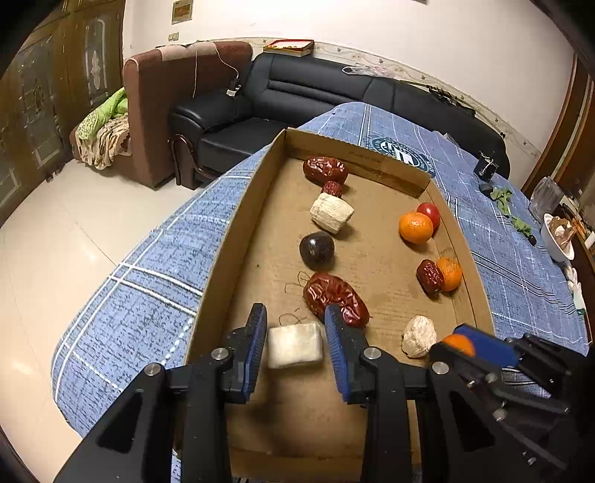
Q: Which way would a fan aimed from the white chunk at <329, 212> at the tomato at <428, 208> push the air, right or left as seen by the camera?
A: Right
Q: If you swept your eyes down from the top edge of the picture, which of the large red date at <325, 289> or the white chunk at <329, 212> would you come to first?
A: The white chunk
Q: Which direction, left or right in the image, do you nudge the tomato at <428, 208> to move it nearer the large red date at <325, 289>?
A: Left
Q: A gripper starting at the camera moves straight at a fixed speed. Which of the tomato at <428, 208> or the large red date at <325, 289> takes less time to reach?
A: The large red date
